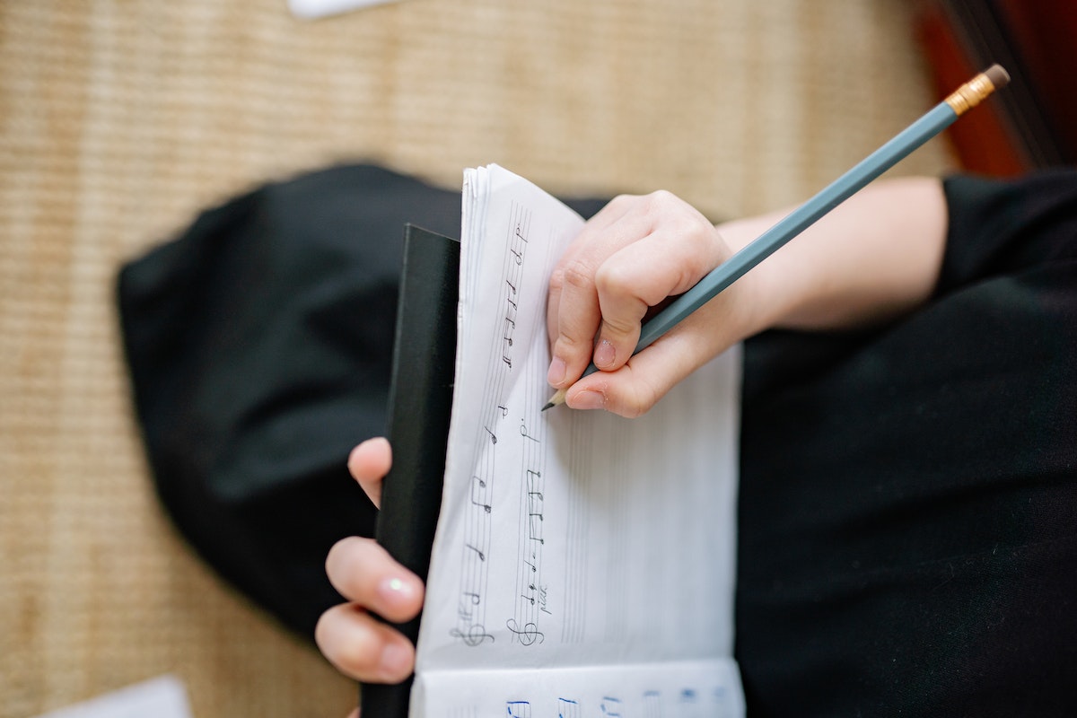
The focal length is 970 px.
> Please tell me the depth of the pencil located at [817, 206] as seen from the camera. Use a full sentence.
The pencil located at [817, 206] is at a depth of 300mm.
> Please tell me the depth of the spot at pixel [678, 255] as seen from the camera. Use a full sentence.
The spot at pixel [678, 255] is at a depth of 320mm.
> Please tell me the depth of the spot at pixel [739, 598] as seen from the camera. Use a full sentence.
The spot at pixel [739, 598] is at a depth of 419mm.
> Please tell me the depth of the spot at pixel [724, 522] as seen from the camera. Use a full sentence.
The spot at pixel [724, 522] is at a depth of 414mm.
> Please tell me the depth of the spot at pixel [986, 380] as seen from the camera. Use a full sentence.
The spot at pixel [986, 380] is at a depth of 374mm.
